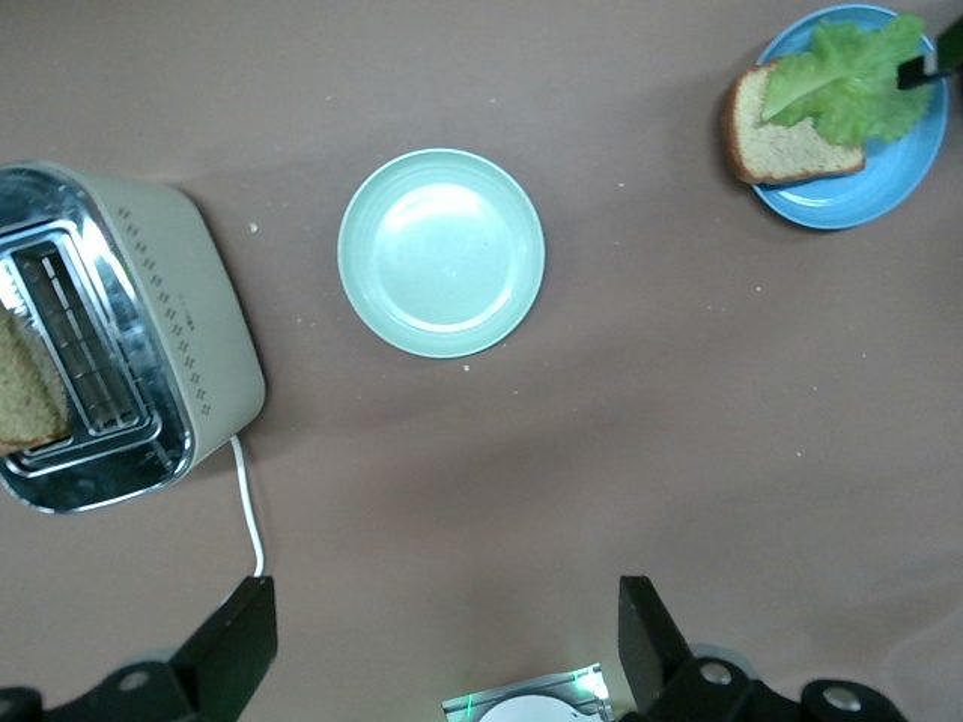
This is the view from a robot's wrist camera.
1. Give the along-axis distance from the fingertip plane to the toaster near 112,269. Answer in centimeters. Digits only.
25
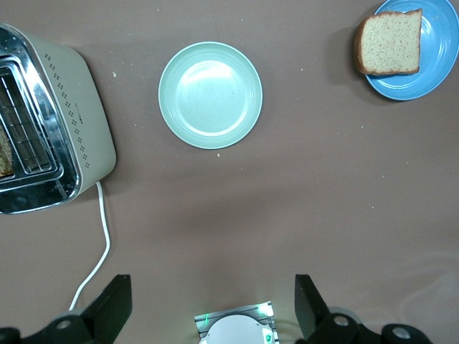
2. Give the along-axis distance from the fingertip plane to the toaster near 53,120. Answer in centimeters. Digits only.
22
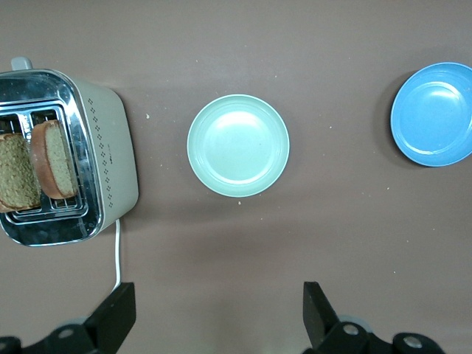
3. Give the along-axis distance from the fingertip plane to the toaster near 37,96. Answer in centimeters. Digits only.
23
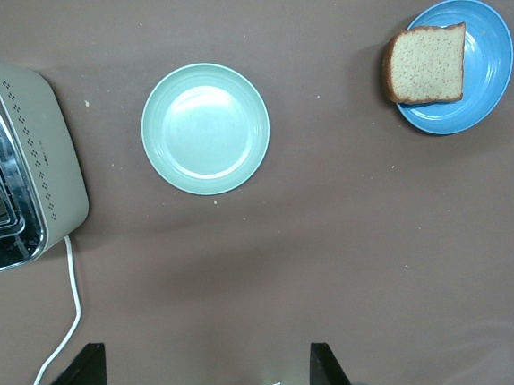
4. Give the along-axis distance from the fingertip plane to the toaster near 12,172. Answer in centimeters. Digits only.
23
